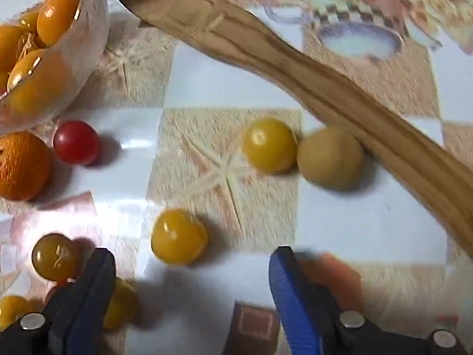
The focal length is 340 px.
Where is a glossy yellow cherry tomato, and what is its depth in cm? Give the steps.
Location: (267, 141)
Endpoints: (241, 145), (297, 145)
Size in pixels = 297 − 241 = 56 px
Actual size ≈ 2.1 cm
Depth = focal length × actual size ÷ size in pixels = 340 × 2.1 ÷ 56 = 12.8 cm
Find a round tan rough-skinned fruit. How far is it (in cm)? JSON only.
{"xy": [331, 156], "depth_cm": 11.1}
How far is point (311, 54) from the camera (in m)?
0.146
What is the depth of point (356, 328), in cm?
7.1
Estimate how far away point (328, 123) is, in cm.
12.9
